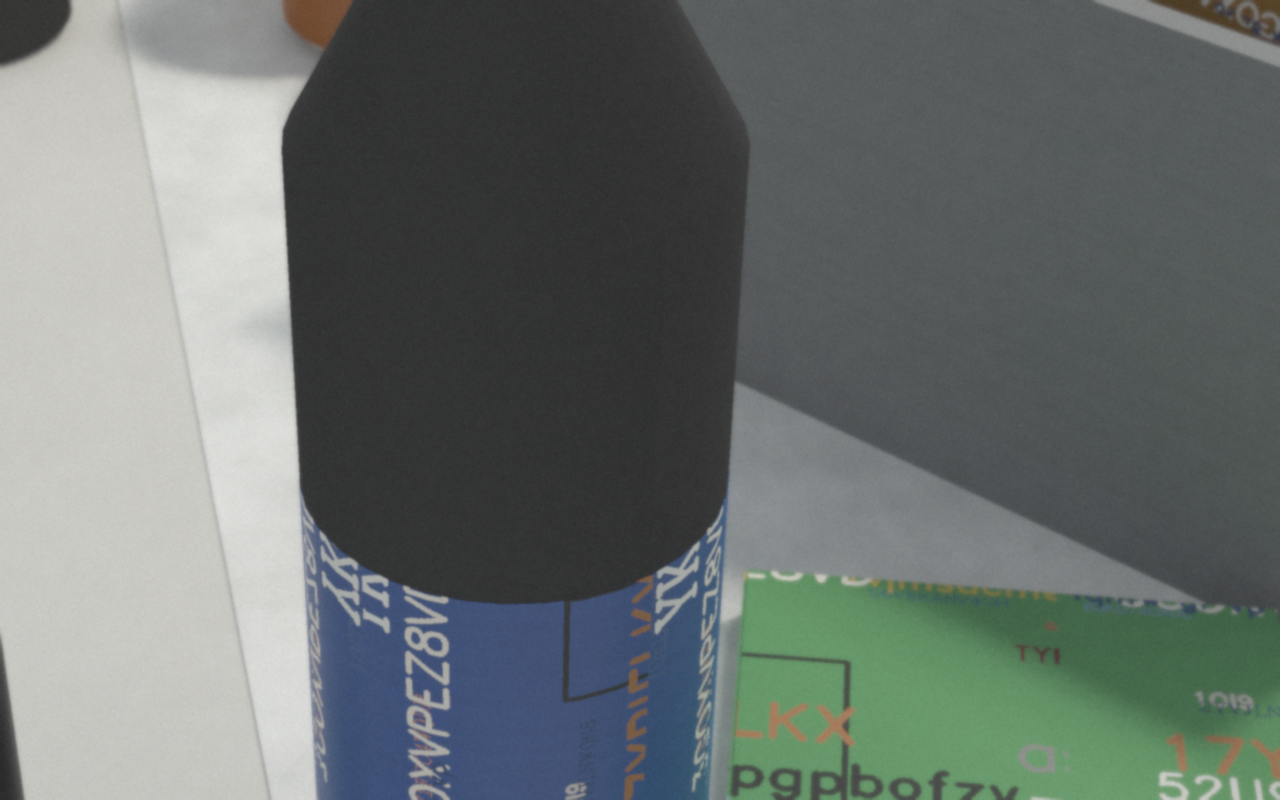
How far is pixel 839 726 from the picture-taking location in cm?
68.4

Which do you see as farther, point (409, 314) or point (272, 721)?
point (272, 721)

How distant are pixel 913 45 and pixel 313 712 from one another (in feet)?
0.90

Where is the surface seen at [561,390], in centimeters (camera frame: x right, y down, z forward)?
(-1.4, -0.2, 47.8)

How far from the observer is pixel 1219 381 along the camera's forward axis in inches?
28.22

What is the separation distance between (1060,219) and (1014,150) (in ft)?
0.07

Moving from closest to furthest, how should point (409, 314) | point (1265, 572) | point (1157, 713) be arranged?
point (409, 314), point (1157, 713), point (1265, 572)

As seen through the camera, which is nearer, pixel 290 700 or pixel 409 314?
pixel 409 314

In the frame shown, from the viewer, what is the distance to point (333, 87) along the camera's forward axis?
0.47 metres

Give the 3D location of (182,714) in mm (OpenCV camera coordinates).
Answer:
(-122, 84, 706)

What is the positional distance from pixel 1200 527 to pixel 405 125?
1.166ft

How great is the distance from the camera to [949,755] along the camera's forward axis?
0.68 meters

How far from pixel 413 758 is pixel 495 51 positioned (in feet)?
0.51

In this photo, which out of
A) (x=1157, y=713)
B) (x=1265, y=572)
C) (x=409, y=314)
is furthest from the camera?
(x=1265, y=572)

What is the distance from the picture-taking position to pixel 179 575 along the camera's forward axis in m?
0.75

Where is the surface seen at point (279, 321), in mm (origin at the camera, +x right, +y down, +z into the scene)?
(-117, -25, 857)

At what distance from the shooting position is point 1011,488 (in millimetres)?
783

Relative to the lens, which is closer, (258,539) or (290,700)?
(290,700)

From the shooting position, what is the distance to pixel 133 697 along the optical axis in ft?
2.33

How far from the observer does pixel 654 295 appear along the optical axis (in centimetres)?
47.5

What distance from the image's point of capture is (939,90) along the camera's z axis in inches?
28.85

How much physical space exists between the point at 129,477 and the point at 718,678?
0.636 feet

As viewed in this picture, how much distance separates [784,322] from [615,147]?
35.3 centimetres
